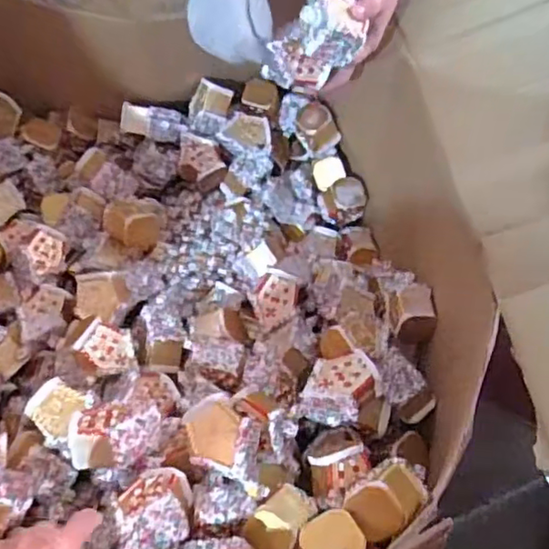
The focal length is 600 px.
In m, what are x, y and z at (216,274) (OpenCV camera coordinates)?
(-0.083, 0.001, 0.873)

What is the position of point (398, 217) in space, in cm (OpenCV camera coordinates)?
(17.7, -8.0, 86.4)

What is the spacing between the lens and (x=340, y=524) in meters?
0.513

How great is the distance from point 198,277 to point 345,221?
285 millimetres

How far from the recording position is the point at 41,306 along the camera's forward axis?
793 millimetres

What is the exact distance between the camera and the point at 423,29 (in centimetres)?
80.2

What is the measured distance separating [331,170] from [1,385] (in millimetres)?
574

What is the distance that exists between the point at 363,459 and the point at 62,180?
66.4 cm

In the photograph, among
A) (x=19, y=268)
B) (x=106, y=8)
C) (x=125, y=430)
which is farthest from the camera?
(x=106, y=8)

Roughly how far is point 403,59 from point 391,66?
5.2cm

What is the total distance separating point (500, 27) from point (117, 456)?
0.680 metres

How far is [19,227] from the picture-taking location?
2.875 feet

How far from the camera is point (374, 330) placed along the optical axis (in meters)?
0.725

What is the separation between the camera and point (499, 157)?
25.23 inches

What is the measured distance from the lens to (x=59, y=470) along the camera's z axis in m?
0.619

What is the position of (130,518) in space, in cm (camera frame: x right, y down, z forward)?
(-12.2, 20.7, 50.2)

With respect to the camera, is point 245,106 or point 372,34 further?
point 245,106

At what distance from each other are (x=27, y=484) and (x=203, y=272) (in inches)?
14.83

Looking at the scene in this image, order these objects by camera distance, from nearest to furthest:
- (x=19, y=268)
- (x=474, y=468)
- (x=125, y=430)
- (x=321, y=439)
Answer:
(x=125, y=430)
(x=321, y=439)
(x=19, y=268)
(x=474, y=468)

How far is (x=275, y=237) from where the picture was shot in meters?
0.931

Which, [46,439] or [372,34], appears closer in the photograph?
[46,439]

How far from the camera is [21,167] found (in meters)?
0.942

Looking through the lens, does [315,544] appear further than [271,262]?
No
